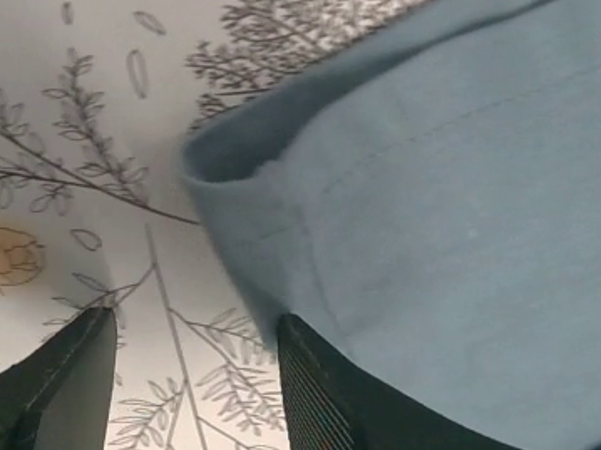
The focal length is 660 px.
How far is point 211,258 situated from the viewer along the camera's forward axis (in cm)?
14.6

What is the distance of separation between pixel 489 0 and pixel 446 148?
0.098 feet

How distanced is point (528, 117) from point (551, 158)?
0.49 inches

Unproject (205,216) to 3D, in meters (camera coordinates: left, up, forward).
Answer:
(0.020, 0.002, 0.137)

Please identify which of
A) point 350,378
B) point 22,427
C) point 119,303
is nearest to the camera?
point 22,427

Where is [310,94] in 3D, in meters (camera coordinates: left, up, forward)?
(-0.002, 0.025, 0.126)

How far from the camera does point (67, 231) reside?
0.441 ft

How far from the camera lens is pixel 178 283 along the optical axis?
0.15 metres

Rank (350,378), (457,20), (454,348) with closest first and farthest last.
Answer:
(350,378) < (457,20) < (454,348)

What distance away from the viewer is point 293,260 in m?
0.15

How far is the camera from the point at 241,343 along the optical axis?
16.2 cm

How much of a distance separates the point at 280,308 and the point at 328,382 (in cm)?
5.8

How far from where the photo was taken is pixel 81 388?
106mm

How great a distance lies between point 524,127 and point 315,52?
48 mm

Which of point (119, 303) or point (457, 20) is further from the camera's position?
point (119, 303)

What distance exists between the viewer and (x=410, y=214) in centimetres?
15.0

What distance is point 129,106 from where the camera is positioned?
122 millimetres

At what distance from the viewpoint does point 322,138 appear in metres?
0.13

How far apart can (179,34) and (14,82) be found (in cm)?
3.2

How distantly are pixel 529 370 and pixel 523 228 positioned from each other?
0.05 meters

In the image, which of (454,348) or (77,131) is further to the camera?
(454,348)

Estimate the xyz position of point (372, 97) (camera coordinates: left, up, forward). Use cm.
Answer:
(-1.3, 2.4, 13.0)

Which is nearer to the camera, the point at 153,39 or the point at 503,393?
the point at 153,39
